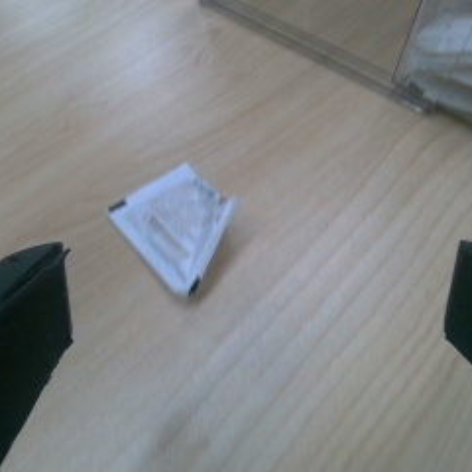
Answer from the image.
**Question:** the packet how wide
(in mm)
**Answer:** 51 mm or so.

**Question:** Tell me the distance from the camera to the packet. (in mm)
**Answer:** It's 209 mm away.

